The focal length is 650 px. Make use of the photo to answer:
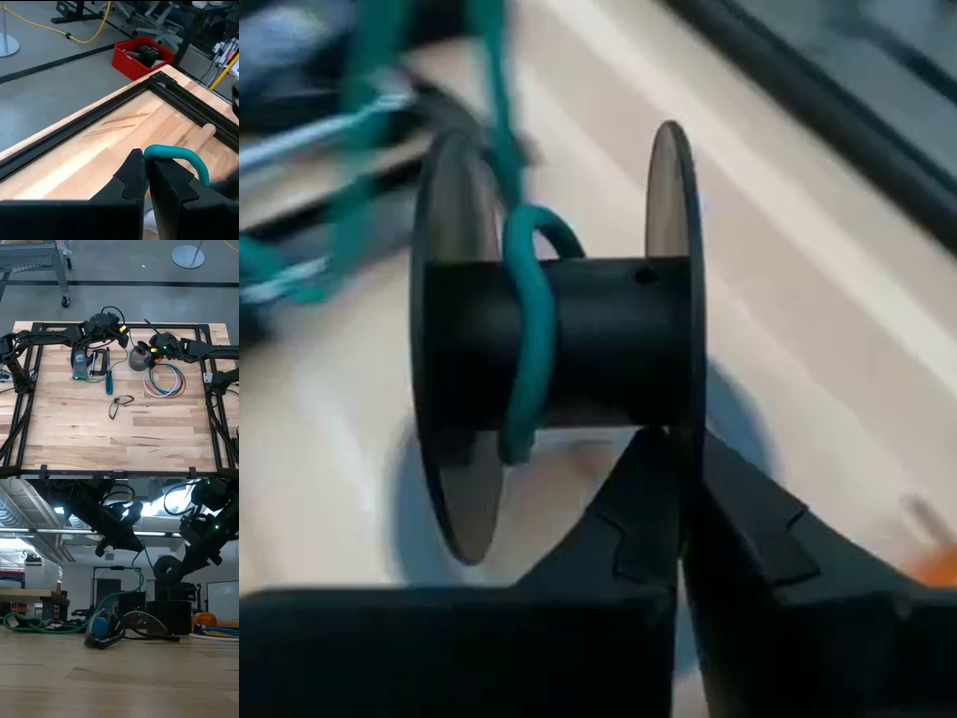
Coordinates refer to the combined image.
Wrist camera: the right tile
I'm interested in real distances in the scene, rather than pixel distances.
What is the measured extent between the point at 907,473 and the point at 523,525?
14.9 centimetres

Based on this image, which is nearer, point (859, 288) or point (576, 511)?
point (576, 511)

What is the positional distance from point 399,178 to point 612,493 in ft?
0.869

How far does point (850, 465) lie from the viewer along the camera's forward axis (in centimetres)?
25.0

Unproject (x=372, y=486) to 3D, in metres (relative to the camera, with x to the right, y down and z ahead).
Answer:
(-0.087, 0.048, 0.248)

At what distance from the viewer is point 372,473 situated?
0.823 ft

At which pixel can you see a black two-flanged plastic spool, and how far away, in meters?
(617, 344), 0.099 meters

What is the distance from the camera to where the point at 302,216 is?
0.294m

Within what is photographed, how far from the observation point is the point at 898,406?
0.856 ft

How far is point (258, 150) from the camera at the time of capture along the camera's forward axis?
0.307 metres

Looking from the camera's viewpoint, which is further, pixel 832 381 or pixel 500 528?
pixel 832 381

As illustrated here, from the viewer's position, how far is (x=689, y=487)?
0.084m

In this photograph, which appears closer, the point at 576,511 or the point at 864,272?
the point at 576,511

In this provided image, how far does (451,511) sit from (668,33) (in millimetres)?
350

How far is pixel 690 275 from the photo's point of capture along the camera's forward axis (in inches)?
3.54

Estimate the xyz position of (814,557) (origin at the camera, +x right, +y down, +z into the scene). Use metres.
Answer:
(0.022, 0.020, 0.064)

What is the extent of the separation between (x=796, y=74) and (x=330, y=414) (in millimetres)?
280

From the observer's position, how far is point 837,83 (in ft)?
1.065
